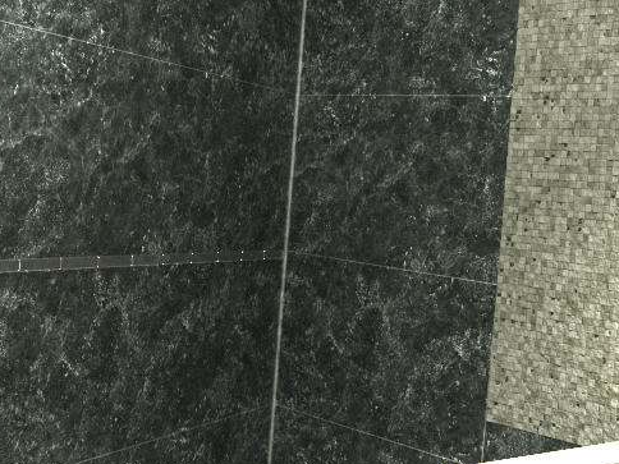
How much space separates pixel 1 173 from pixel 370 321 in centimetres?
133

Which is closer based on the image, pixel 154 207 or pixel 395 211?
pixel 154 207

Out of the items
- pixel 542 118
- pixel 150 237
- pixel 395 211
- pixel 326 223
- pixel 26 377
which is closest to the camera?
pixel 26 377

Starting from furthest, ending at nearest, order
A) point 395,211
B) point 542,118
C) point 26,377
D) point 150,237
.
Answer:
point 395,211 > point 150,237 > point 542,118 > point 26,377

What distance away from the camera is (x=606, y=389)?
2.87 m

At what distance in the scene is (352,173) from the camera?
3.77 metres

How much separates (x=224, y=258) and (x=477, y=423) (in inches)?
39.0

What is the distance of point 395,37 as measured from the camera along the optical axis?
11.9ft

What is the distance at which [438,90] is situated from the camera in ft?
11.3

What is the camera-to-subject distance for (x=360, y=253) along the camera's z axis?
3719mm

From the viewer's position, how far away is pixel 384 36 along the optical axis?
3.66 m

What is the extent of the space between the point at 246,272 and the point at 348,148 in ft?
1.75

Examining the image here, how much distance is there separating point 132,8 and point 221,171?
655 millimetres

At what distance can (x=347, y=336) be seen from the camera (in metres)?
3.75

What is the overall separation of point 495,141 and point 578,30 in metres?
0.42

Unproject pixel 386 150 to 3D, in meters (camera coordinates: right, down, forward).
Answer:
(0.25, -0.26, 3.63)

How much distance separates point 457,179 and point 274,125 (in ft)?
2.60

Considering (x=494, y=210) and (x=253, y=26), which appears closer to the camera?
(x=494, y=210)

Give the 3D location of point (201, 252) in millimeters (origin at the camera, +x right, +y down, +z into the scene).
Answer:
(-322, 64, 3561)

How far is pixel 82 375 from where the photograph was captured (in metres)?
3.10

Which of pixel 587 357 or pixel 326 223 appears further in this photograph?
pixel 326 223

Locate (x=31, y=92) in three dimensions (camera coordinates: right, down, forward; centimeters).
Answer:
(-64, -33, 284)

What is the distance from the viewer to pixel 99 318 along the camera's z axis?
10.3 feet
